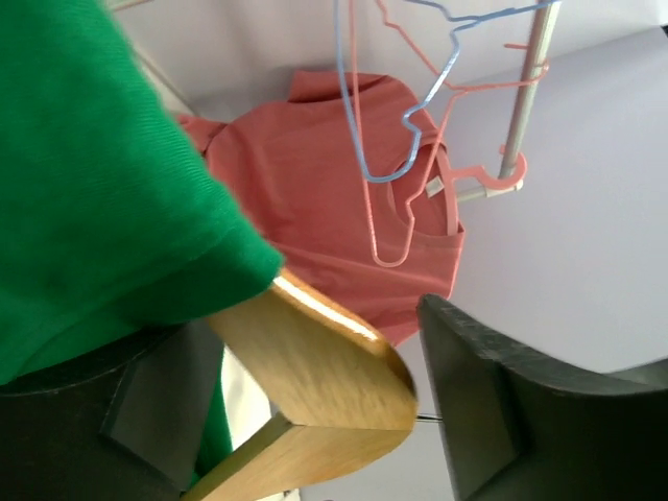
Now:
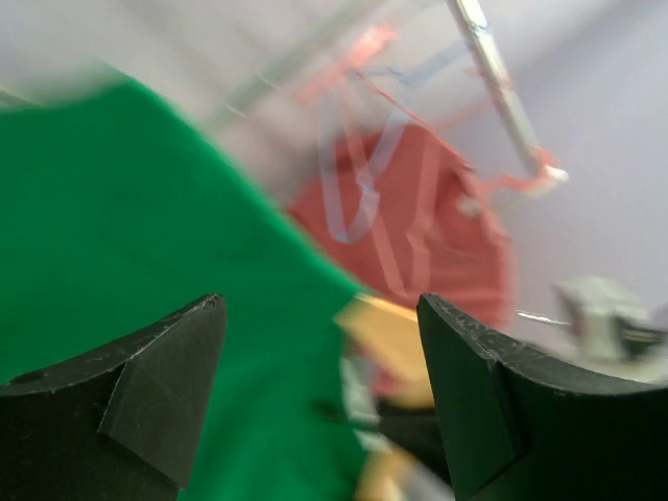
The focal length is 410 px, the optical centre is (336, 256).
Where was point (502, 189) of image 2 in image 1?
[468, 180]
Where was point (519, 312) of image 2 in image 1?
hidden
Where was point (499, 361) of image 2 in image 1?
on the gripper
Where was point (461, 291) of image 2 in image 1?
[407, 271]
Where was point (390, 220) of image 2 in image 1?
[349, 177]
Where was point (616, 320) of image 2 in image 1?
out of view
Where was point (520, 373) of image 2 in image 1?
on the gripper
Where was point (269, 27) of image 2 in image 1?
out of view
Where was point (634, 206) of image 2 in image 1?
[566, 233]
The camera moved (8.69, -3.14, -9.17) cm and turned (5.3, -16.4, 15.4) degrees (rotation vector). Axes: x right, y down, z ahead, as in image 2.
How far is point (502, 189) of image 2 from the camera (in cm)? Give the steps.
Match in image 1: (468, 180)
Lens distortion: small
With the camera's turn undone = (468, 180) rotated by (-5.3, 16.4, -15.4) degrees = (585, 158)
Disparity in x = 585 − 502 = 83 px
Pixels from centre = 585 − 336 = 249 px
Depth = (focal length × move right − pixels from centre × move ahead) ÷ disparity = (410 × 8.69 − 249 × (-9.17)) ÷ 83 = (3562.9 − (-2283.33)) ÷ 83 = 5846.23 ÷ 83 = 70.4 cm
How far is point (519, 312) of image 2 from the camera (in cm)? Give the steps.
Match in image 1: hidden, so can't triangulate
Depth ≈ 77.6 cm
